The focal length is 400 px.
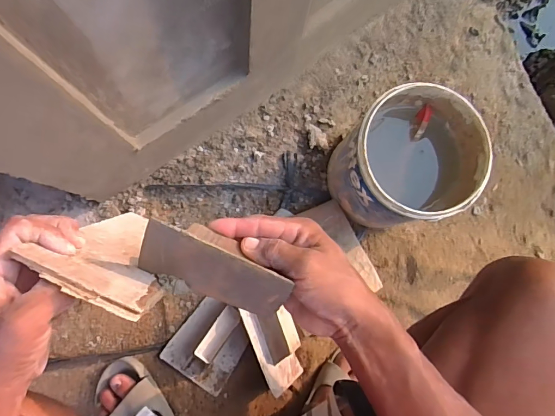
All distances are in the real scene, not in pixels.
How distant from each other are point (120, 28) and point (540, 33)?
1.369m

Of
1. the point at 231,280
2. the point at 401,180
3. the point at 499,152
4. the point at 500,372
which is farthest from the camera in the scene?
the point at 499,152

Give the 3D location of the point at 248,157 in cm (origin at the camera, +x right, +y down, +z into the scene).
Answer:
(-4.9, -8.4, 65.8)

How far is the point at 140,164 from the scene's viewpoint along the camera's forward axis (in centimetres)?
55.8

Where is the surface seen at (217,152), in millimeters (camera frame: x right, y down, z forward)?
(-98, -90, 648)

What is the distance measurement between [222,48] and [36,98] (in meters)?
0.217

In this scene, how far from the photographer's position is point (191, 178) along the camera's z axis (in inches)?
25.22

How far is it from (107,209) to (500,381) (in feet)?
1.784

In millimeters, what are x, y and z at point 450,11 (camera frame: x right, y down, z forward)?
(310, -352, 717)

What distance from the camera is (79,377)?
23.54 inches

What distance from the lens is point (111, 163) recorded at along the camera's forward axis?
0.488 m

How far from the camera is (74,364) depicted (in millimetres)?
600

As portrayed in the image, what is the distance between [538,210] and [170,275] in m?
0.793

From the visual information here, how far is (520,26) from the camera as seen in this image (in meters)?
1.229

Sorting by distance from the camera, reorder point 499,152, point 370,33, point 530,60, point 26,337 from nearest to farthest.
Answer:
point 26,337 → point 370,33 → point 499,152 → point 530,60

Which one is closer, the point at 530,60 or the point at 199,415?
the point at 199,415

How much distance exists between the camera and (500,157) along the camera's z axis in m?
0.773

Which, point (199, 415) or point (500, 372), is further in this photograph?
point (199, 415)

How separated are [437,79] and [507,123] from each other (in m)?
0.179

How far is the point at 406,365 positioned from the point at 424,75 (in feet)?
1.859

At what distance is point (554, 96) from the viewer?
824mm

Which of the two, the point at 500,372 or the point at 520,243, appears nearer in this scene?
the point at 500,372

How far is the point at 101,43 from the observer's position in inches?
12.12
